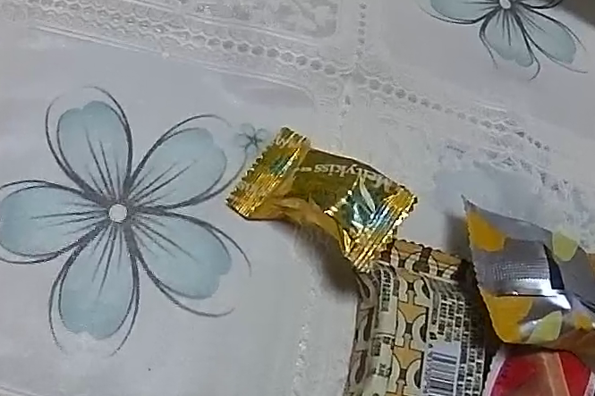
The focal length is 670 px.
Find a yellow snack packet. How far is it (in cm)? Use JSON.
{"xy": [296, 182], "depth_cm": 19.9}
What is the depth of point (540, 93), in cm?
24.3
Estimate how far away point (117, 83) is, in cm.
21.1
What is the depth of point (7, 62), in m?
0.205
